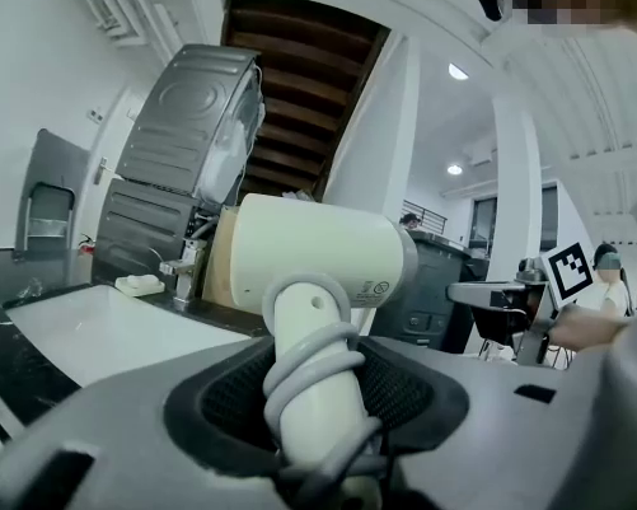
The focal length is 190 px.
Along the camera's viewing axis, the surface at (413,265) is 5.1 in out.
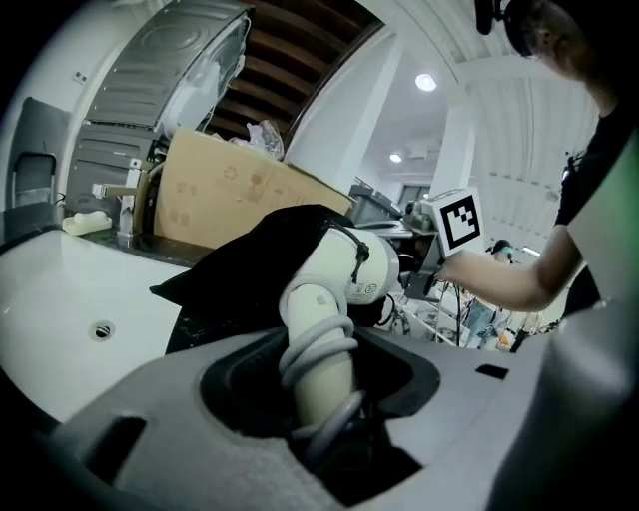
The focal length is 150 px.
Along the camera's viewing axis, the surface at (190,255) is 11.0 in out.
